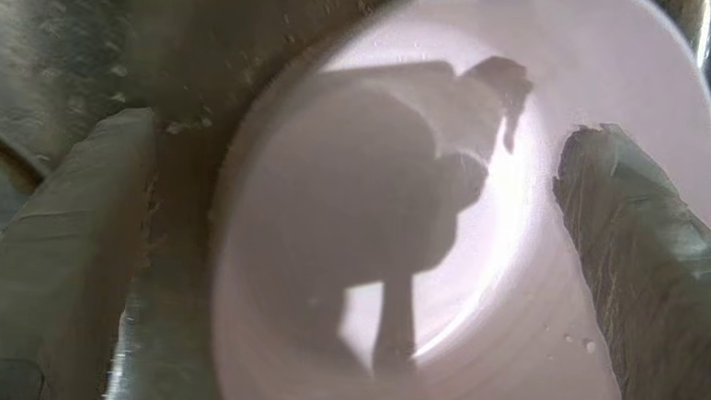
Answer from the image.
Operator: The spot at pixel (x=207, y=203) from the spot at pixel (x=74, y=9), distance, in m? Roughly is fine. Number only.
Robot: 0.06
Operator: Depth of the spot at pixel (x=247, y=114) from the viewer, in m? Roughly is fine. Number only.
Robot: 0.16
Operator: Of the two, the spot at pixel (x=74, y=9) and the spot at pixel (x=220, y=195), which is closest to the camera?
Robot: spot at pixel (x=74, y=9)
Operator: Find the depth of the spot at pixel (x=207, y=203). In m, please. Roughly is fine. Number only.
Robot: 0.15
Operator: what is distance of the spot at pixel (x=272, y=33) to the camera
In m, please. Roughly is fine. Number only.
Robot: 0.15
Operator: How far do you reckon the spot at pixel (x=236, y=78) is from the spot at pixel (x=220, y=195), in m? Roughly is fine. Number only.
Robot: 0.03
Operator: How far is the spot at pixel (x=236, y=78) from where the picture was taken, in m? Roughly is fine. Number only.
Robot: 0.15
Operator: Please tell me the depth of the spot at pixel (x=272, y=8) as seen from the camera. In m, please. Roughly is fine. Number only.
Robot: 0.15
